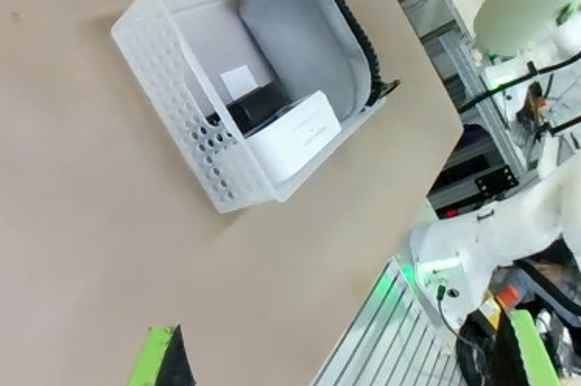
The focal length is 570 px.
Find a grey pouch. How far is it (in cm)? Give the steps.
Pixel: (316, 47)
Edge pixels: (273, 66), (352, 15)
Size in the image = sqrt((352 - 273)^2 + (66 - 15)^2) = 94 px
Real size: about 10.4 cm
Depth = focal length * real size / size in the image = 570 * 10.4 / 94 = 63.1 cm
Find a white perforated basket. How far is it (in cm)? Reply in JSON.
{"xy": [215, 140], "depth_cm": 46.0}
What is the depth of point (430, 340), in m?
0.981
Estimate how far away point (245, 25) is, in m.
0.630
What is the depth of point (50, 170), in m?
0.380
